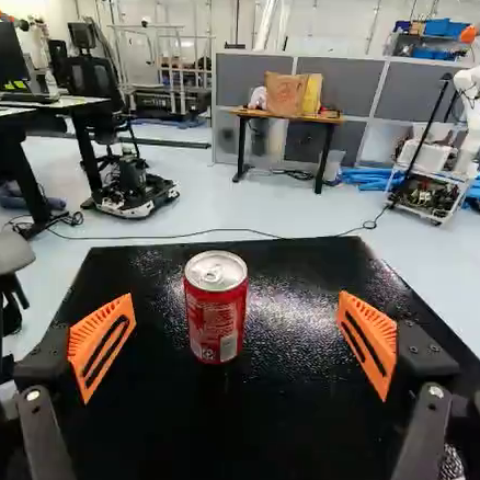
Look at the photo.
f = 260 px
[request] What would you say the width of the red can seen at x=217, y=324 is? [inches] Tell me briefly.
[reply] The red can seen at x=217, y=324 measures 2.1 inches across.
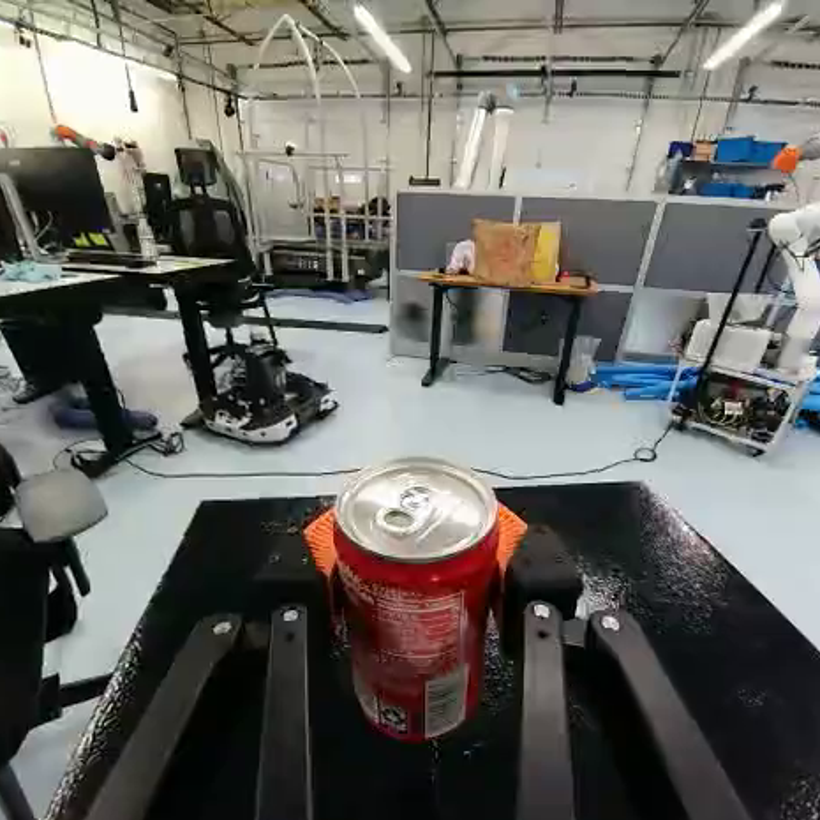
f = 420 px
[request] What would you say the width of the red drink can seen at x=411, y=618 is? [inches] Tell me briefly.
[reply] The red drink can seen at x=411, y=618 measures 1.9 inches across.
